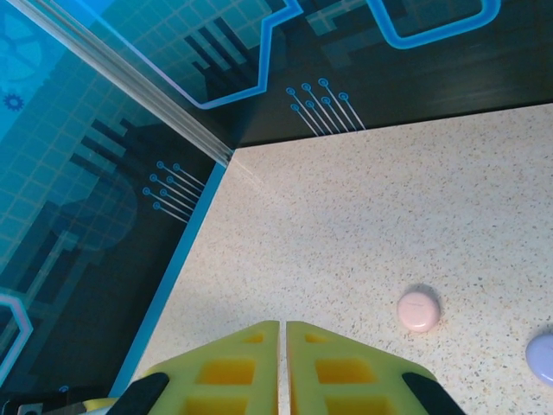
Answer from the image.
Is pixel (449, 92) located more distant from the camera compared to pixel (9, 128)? no
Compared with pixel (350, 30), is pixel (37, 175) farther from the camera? yes
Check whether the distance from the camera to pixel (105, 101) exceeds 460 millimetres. yes
